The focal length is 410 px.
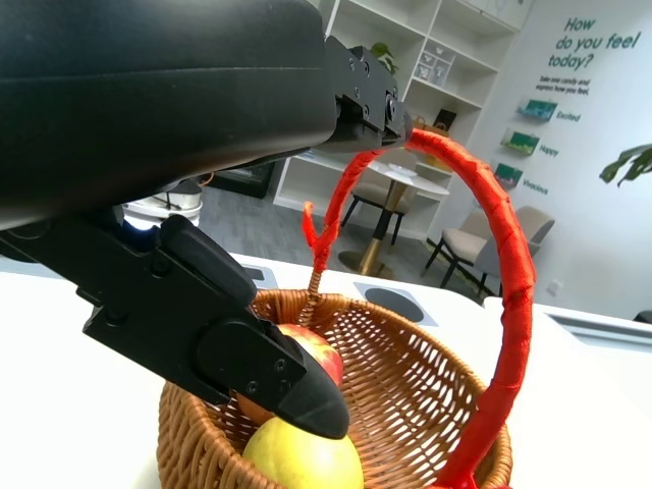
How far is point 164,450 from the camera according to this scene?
0.587ft

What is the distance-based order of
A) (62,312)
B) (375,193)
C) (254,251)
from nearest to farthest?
(62,312) < (254,251) < (375,193)

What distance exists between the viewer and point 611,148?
2.56 metres

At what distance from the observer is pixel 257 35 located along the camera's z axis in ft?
0.25

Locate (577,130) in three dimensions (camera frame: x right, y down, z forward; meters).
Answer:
(1.720, -0.796, 2.804)

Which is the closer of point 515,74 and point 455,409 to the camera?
point 455,409

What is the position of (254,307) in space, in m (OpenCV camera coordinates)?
(-0.051, 0.041, 0.264)

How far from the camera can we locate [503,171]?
336.1 cm

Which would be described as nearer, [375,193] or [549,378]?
[549,378]

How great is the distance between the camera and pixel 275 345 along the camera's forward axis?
0.316ft

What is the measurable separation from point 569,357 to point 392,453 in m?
0.42

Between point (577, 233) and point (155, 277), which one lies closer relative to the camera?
point (155, 277)

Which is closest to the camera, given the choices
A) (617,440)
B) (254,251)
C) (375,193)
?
(617,440)

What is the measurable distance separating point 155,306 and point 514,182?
11.537 feet

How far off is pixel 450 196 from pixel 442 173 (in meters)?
0.23

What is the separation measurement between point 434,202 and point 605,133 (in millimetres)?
1623

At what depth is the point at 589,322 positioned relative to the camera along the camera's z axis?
0.74 m

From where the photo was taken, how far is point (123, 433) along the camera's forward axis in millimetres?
248

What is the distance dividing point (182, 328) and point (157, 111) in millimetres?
47

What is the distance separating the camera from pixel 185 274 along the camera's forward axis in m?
0.09

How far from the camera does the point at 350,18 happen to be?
346.0 centimetres

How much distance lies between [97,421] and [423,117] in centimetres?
401.3

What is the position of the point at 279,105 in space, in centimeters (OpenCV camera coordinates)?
(-1.0, -2.8, 8.0)
